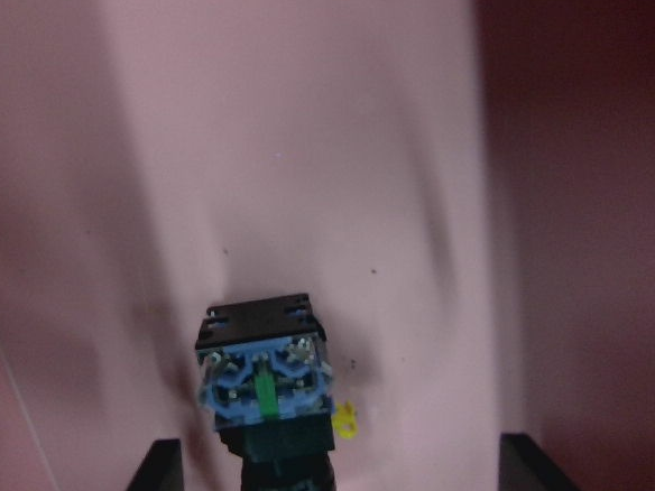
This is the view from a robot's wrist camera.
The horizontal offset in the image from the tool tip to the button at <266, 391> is 2.0 cm to the left.
